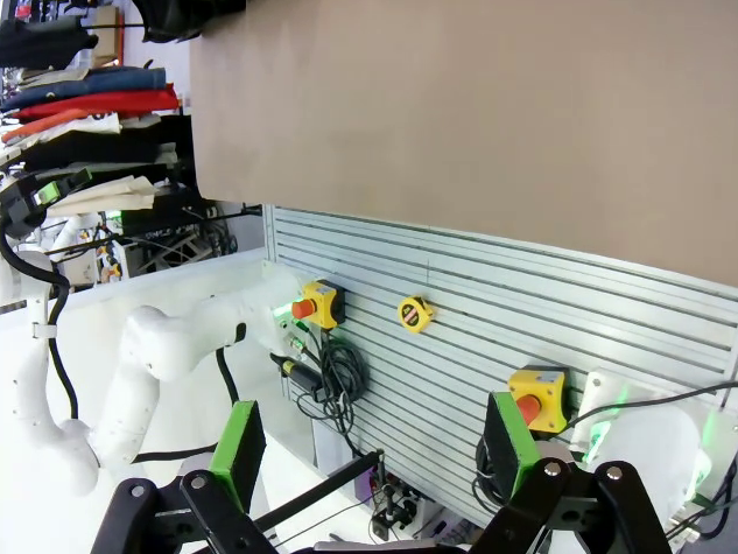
lens-to-surface at (372, 531) distance:
83.1 cm
3D distance between the surface at (234, 170) and the surface at (372, 531):
83.2 cm
range the surface at (185, 295) to the surface at (723, 400):
200.5 cm
